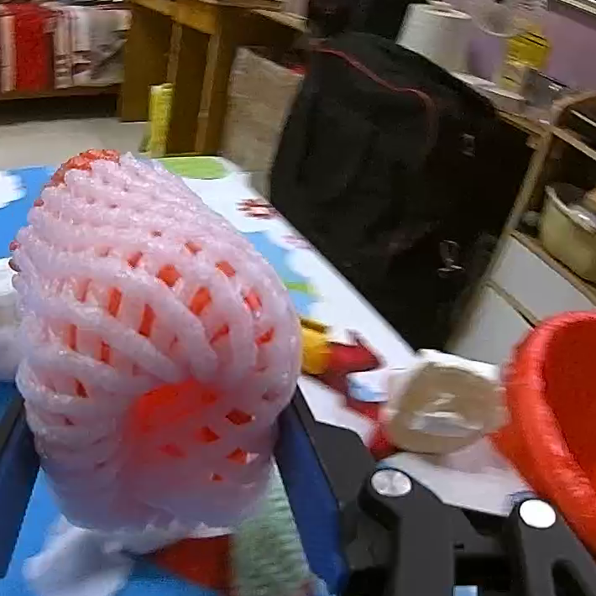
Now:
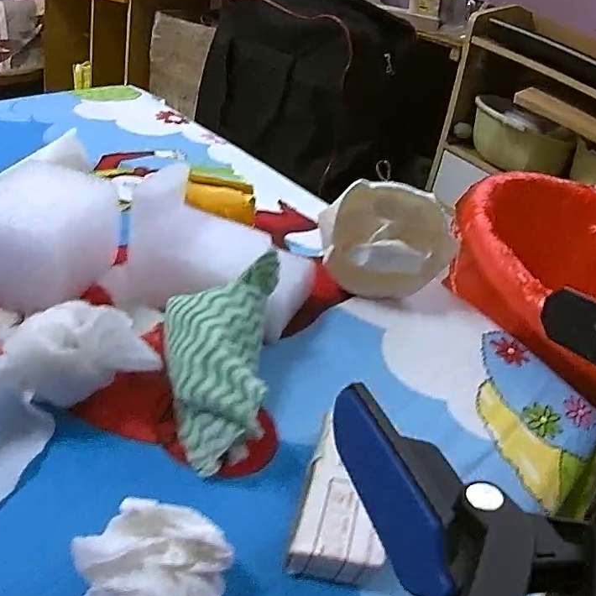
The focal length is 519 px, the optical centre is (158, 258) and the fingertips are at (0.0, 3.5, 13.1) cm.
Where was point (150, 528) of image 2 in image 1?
out of view
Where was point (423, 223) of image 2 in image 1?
[478, 395]
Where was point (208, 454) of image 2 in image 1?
out of view
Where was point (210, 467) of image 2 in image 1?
out of view
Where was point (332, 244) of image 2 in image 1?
[393, 408]
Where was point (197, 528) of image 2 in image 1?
out of view
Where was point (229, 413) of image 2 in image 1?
[278, 585]
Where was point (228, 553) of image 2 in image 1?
out of view
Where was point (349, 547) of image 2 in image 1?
out of view
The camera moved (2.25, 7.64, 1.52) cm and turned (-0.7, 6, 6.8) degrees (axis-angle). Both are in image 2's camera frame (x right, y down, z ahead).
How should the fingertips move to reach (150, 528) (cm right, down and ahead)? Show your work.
Same point in image 1: out of view, so can't triangulate
Depth by eye ≈ 14.1 cm
Right of the camera ≈ -0.2 cm
Down from the camera ≈ 8.1 cm
Offset = (right, down, depth) − fingertips = (-0.2, 8.1, 14.1) − (0.0, 3.5, 13.1) = (-0.2, 4.6, 1.0) cm
Would closing now pinch that exact spot? no
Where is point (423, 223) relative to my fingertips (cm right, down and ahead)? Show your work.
Same point in image 1: (478, 395)
Lens distortion: too large to triangulate
Depth by eye ≈ 25.5 cm
Right of the camera ≈ 14.4 cm
Down from the camera ≈ -1.9 cm
Offset = (right, down, depth) − fingertips = (14.4, -1.9, 25.5) − (0.0, 3.5, 13.1) = (14.4, -5.4, 12.4) cm
Would closing now pinch that exact spot? no
